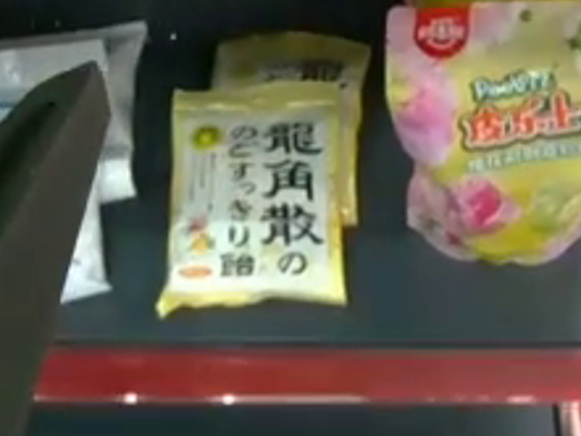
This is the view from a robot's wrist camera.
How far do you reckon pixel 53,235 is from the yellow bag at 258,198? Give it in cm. 54.8 cm
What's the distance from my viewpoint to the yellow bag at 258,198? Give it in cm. 65.4 cm
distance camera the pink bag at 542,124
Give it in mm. 537 mm
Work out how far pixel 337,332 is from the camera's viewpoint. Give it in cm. 61.4 cm
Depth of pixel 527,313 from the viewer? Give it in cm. 61.4 cm
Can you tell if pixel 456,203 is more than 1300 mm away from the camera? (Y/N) N
